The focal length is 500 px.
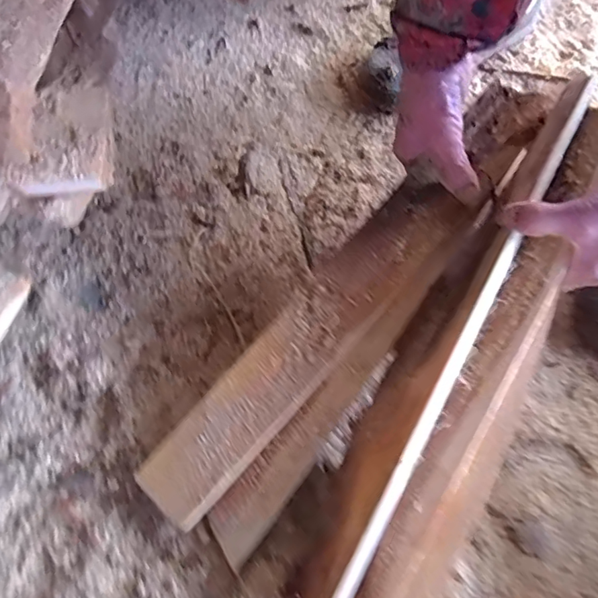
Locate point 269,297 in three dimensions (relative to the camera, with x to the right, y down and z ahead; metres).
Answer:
(-0.030, -0.002, 0.510)

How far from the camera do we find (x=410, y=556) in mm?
371

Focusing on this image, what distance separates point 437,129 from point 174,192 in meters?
0.28

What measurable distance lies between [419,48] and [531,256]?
0.589ft

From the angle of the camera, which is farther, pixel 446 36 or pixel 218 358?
pixel 218 358

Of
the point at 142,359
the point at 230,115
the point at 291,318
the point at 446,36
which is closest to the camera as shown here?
the point at 446,36

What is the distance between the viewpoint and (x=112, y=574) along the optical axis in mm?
416

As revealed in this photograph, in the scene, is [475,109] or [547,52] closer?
[475,109]

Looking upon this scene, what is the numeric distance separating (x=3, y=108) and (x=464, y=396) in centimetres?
35.8

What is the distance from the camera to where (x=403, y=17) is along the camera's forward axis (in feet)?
1.22

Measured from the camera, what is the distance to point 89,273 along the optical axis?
0.52 meters

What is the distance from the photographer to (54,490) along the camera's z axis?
0.44 meters

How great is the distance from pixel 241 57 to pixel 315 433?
18.08 inches

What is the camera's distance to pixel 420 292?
0.42 metres

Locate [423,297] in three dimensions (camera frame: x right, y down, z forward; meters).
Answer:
(0.106, -0.001, 0.424)

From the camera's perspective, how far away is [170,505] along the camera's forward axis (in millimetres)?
412

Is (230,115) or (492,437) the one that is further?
(230,115)

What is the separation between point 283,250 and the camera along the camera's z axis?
1.731 feet

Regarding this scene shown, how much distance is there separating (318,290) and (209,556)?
24.0 cm

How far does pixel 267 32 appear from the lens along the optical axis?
62.3 centimetres

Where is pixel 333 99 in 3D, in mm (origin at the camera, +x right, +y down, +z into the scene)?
(41, -238, 594)

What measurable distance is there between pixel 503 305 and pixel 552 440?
0.18 meters

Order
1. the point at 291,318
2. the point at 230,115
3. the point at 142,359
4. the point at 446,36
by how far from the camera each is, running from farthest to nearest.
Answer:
the point at 230,115, the point at 142,359, the point at 291,318, the point at 446,36
